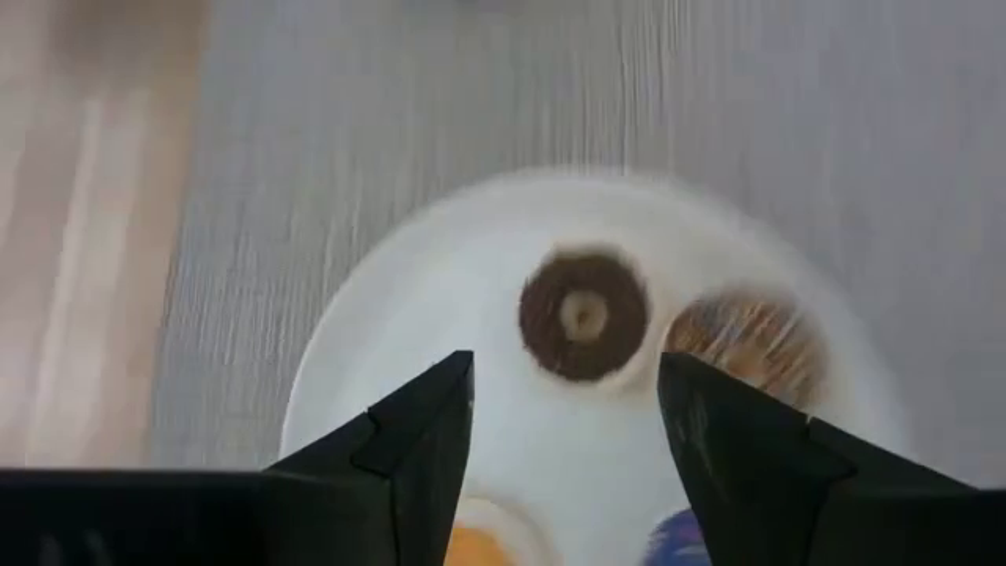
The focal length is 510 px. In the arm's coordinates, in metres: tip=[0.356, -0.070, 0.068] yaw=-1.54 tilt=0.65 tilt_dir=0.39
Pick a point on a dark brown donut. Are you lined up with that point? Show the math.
Dark brown donut: pixel (583, 316)
Going straight down, the gripper lands at: (588, 392)
Offset right in the image ≈ 0.001 m
Offset up in the image ≈ 0.025 m
Image right, in the arm's axes = (cos(yaw), sin(yaw)) = (cos(-1.54), sin(-1.54)) = (0.031, -1.000)
Image up, in the arm's axes = (-sin(yaw), cos(yaw)) = (1.000, 0.031)
Move = offset right × image right + offset up × image up = 0.001 × (0.031, -1.000) + 0.025 × (1.000, 0.031) = (0.025, 0.000) m
Goal = tip + move = (0.356, -0.070) + (0.025, 0.000) = (0.381, -0.070) m
Distance to move = √(0.025² + 0.000²) = 0.025 m
Lined up (within 0.02 m)? 0.025 ≥ 0.02, so no
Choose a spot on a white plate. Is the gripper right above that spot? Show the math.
White plate: pixel (407, 313)
Going straight down, the gripper lands at: (588, 392)
Offset right in the image ≈ -0.065 m
Offset up in the image ≈ 0.030 m
Image right, in the arm's axes = (cos(yaw), sin(yaw)) = (cos(-1.54), sin(-1.54)) = (0.031, -1.000)
Image up, in the arm's axes = (-sin(yaw), cos(yaw)) = (1.000, 0.031)
Move = offset right × image right + offset up × image up = -0.065 × (0.031, -1.000) + 0.030 × (1.000, 0.031) = (0.028, 0.066) m
Goal = tip + move = (0.356, -0.070) + (0.028, 0.066) = (0.384, -0.004) m
Distance to move = √(0.028² + 0.066²) = 0.072 m
Lined up (within 0.02 m)? 0.072 ≥ 0.02, so no
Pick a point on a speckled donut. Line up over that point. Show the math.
Speckled donut: pixel (747, 346)
Going straight down, the gripper lands at: (588, 392)
Offset right in the image ≈ 0.047 m
Offset up in the image ≈ 0.012 m
Image right, in the arm's axes = (cos(yaw), sin(yaw)) = (cos(-1.54), sin(-1.54)) = (0.031, -1.000)
Image up, in the arm's axes = (-sin(yaw), cos(yaw)) = (1.000, 0.031)
Move = offset right × image right + offset up × image up = 0.047 × (0.031, -1.000) + 0.012 × (1.000, 0.031) = (0.013, -0.047) m
Goal = tip + move = (0.356, -0.070) + (0.013, -0.047) = (0.369, -0.117) m
Distance to move = √(0.013² + (-0.047)²) = 0.049 m
Lined up already (within 0.02 m)? 0.049 ≥ 0.02, so no
